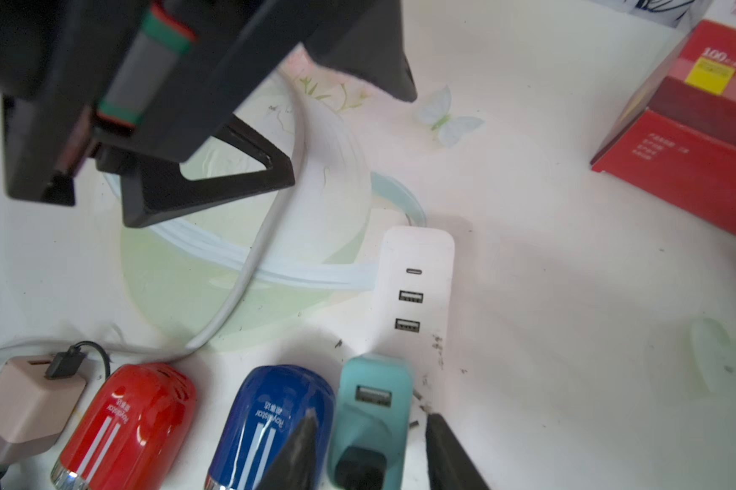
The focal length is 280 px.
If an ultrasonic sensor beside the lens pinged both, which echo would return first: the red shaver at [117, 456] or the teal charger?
The teal charger
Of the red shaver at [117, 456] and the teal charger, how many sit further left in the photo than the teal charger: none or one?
One
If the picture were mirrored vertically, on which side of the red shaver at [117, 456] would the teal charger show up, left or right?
Right
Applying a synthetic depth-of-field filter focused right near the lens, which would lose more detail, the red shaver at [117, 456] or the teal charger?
The red shaver
